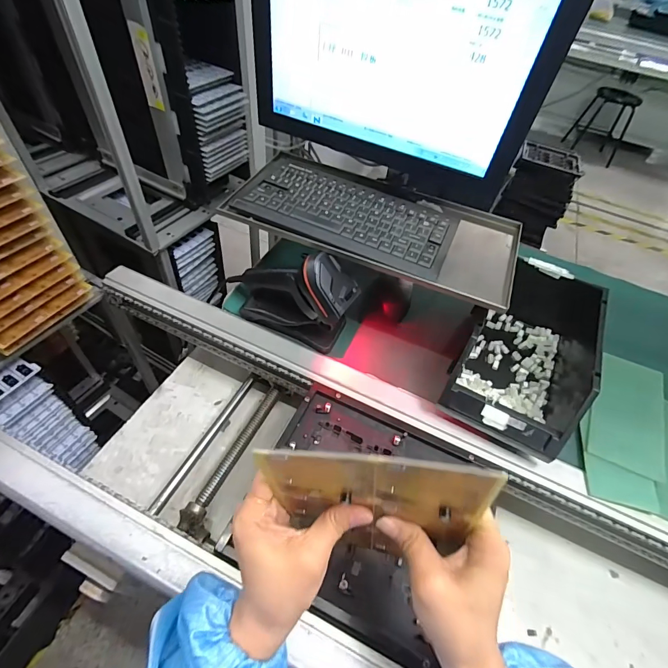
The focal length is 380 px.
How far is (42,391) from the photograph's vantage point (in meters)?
0.622

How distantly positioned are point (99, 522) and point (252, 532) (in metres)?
0.240

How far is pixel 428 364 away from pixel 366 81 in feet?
1.236

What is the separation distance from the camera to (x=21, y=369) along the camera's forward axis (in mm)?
575

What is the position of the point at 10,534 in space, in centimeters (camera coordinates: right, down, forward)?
(-73.0, 45.1, 84.9)

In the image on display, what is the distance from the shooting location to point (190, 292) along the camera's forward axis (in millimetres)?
885

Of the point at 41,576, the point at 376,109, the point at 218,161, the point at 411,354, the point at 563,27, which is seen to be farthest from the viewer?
the point at 41,576

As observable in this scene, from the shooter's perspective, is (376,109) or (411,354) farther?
(411,354)

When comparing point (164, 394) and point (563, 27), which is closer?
point (563, 27)

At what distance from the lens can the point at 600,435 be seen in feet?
1.662

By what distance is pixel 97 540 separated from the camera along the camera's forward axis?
15.13 inches

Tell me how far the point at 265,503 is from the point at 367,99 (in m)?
0.463

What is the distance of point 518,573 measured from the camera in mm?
507

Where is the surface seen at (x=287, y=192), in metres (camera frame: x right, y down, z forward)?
(-0.066, -0.201, 0.536)

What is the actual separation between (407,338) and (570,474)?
0.905 ft

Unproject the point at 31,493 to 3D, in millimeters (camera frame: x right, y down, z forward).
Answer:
(-331, 174, 411)

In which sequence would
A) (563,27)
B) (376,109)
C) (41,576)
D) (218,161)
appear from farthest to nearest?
(41,576) → (218,161) → (376,109) → (563,27)

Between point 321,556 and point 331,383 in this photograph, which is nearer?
point 321,556

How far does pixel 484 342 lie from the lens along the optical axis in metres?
0.597

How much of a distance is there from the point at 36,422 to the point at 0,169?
429 millimetres

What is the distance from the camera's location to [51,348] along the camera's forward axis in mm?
1072

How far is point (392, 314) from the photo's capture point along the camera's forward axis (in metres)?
0.608

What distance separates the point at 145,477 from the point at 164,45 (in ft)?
2.098
